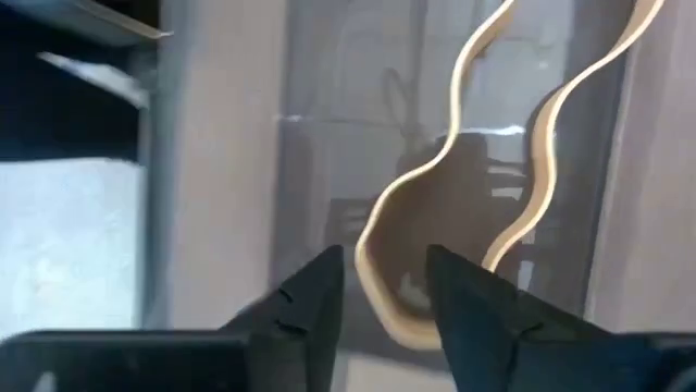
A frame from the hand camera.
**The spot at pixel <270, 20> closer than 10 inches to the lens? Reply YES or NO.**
YES

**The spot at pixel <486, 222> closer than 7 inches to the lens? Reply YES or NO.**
YES

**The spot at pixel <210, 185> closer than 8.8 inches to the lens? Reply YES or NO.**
YES

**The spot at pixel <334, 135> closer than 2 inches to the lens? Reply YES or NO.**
NO

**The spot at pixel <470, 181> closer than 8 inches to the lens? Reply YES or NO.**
YES

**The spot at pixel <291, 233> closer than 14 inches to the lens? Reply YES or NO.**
YES

